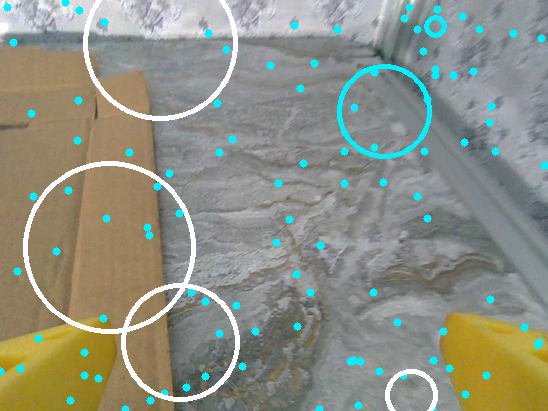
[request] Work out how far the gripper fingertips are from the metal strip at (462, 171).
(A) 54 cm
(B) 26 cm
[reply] B
